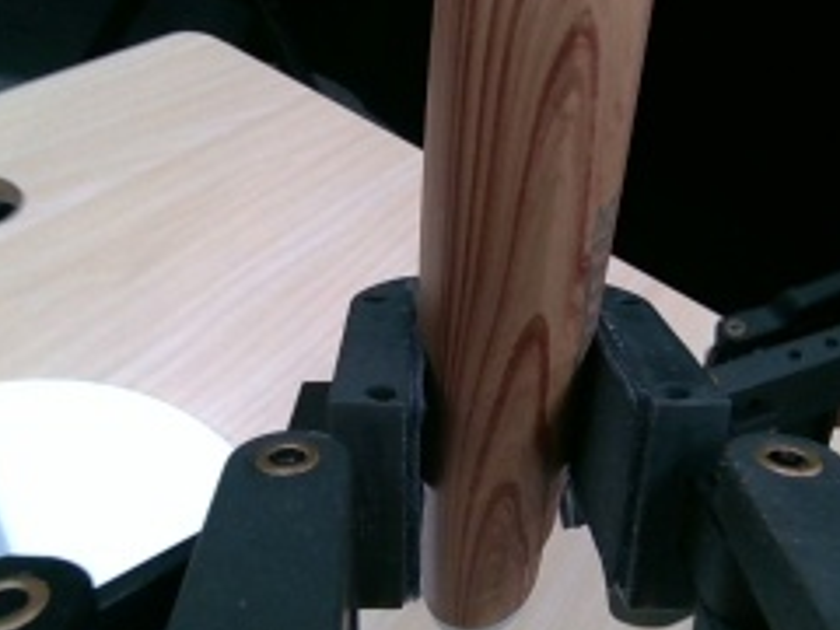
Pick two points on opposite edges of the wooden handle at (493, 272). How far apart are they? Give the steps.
Physical size ~ 2.1 cm
Edge pixels: (421, 266), (602, 281)
Apparent size = sqrt((602 - 421)**2 + (281 - 266)**2) = 182 px
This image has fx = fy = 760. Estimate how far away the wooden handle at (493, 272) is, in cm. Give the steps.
Depth = focal length * physical size / apparent size = 760 * 2.1 / 182 = 8.8 cm
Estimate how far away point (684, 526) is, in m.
0.083
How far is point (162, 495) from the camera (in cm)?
31.4
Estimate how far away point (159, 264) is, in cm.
41.9
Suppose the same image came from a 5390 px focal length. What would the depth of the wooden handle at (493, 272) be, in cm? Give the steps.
Depth = focal length * physical size / apparent size = 5390 * 2.1 / 182 = 62.2 cm
